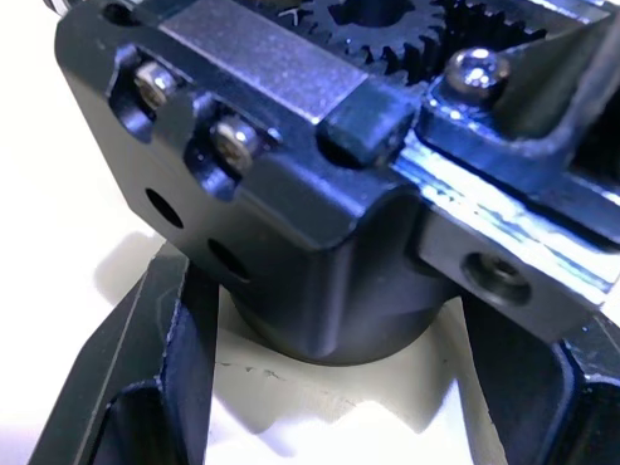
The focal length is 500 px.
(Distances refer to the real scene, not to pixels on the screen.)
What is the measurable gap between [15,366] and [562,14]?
0.106 m

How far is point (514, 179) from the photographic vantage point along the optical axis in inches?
1.95

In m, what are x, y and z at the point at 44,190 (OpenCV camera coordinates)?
(-0.064, -0.010, 0.116)

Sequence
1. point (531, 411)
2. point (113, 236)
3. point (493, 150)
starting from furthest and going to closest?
point (113, 236)
point (531, 411)
point (493, 150)

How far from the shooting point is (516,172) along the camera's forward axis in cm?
4.9

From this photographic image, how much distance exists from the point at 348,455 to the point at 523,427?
2.9 centimetres

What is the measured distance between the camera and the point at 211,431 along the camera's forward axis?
0.089 m

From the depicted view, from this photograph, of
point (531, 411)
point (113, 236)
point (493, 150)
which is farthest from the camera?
point (113, 236)

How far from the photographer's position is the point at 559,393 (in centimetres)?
6.4

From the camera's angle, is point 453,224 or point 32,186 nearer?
point 453,224

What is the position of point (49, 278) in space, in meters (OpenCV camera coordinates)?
(-0.055, 0.010, 0.103)

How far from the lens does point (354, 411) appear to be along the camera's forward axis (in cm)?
8.9

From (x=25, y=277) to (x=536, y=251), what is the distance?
0.325 ft

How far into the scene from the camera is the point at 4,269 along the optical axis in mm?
104

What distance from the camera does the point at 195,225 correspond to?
2.36 inches

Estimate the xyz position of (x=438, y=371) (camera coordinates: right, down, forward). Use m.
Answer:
(0.024, 0.026, 0.095)

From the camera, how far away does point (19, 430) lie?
3.37 inches

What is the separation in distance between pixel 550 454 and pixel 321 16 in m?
0.064

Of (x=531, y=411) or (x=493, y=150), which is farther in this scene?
(x=531, y=411)

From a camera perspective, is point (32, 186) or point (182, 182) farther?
point (32, 186)

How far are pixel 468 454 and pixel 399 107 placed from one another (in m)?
0.066

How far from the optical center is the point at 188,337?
0.224 ft
